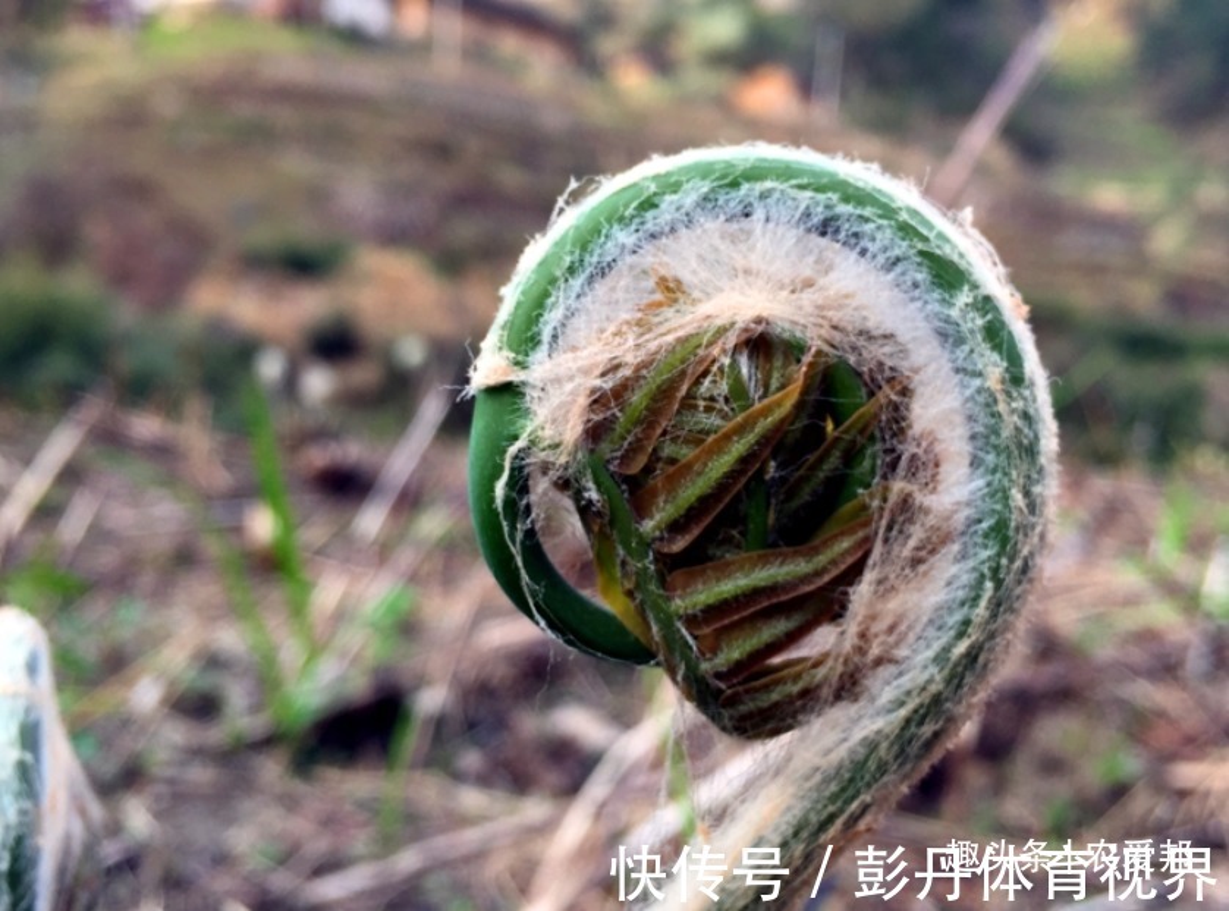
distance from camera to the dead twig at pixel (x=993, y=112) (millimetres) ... 1430
